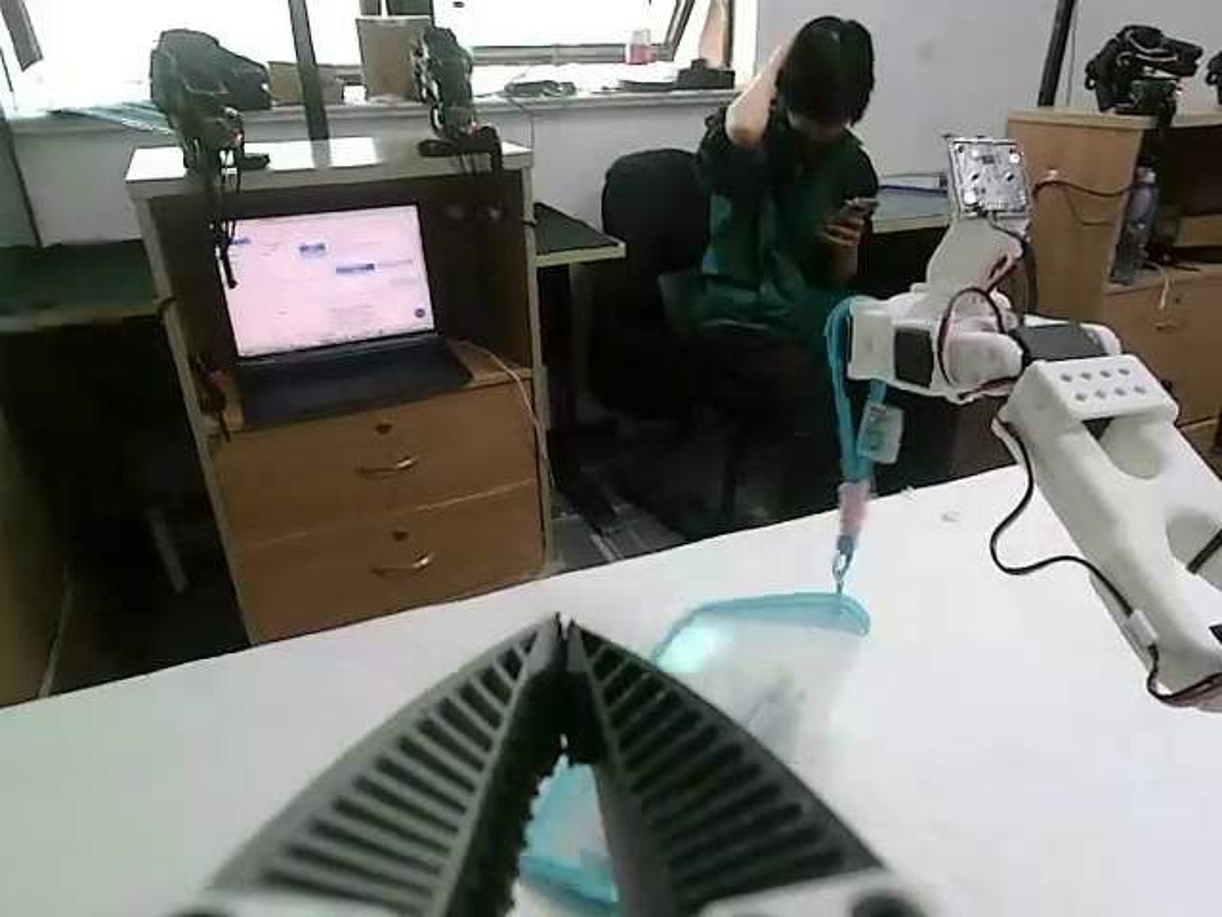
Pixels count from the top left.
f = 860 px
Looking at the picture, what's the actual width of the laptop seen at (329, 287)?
0.361 metres.

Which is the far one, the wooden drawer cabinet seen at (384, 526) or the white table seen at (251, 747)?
The wooden drawer cabinet.

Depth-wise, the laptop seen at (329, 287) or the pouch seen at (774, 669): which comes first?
The pouch.

